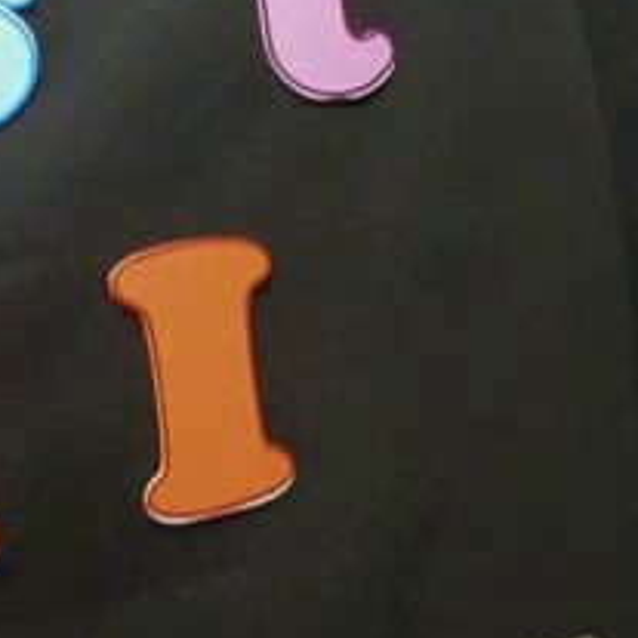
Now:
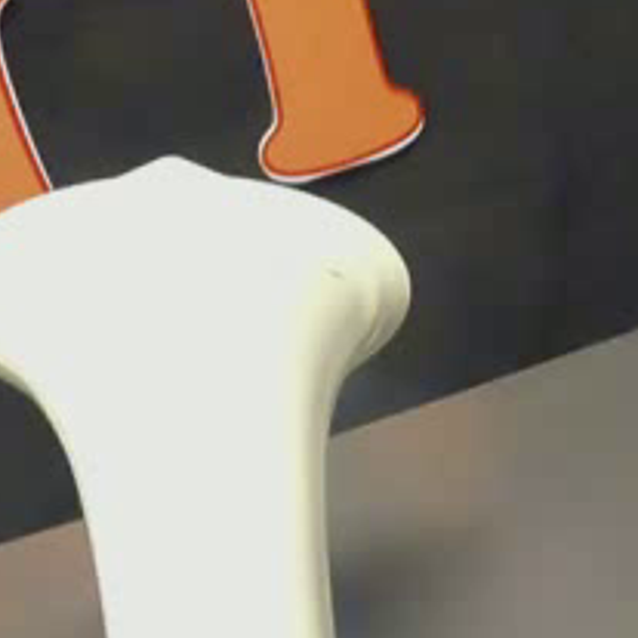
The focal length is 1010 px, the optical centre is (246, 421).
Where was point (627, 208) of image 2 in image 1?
[472, 545]
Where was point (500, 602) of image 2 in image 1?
out of view
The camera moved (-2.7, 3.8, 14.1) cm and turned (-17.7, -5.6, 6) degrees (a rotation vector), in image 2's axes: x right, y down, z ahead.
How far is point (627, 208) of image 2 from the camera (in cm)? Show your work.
In image 1: (472, 545)
Lens distortion: too large to triangulate
Depth by eye ≈ 108.0 cm
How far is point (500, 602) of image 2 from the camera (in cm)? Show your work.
In image 1: out of view, so can't triangulate
Depth by eye ≈ 30.6 cm
